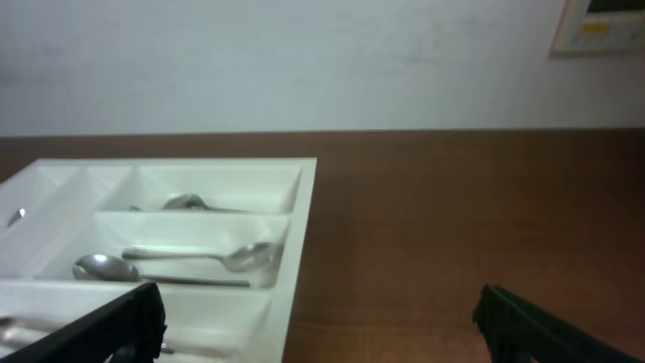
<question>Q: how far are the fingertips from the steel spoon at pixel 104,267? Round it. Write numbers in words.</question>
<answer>thirty-six centimetres</answer>
